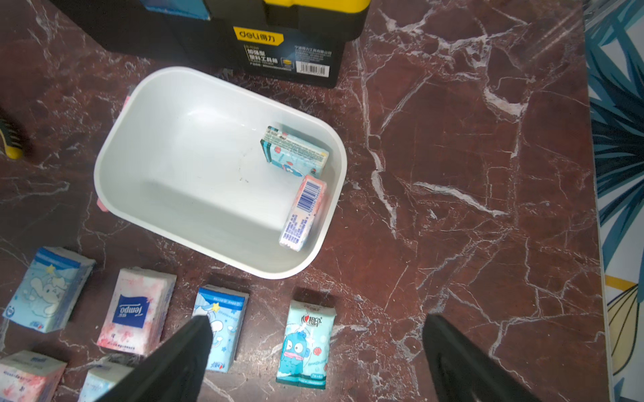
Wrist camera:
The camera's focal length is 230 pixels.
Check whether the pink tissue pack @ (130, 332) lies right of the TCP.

No

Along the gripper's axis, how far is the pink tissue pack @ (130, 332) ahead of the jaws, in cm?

Looks like 9.0 cm.

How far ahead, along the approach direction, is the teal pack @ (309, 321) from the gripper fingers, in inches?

The teal pack @ (309, 321): 4.0 in.

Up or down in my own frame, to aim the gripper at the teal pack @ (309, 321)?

Go down.

